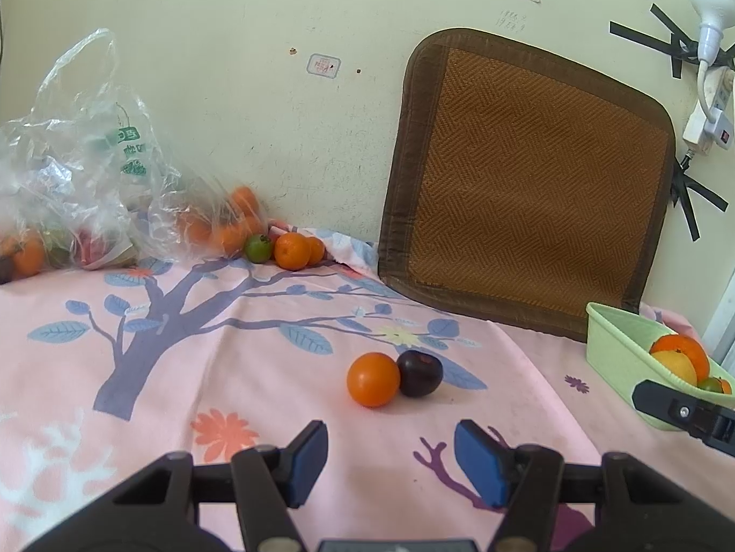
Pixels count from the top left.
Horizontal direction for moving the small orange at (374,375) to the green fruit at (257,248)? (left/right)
Left

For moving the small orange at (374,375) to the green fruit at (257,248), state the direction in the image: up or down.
Up

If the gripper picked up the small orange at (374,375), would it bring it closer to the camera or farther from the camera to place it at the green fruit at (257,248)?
Farther

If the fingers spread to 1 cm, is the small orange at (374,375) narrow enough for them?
No

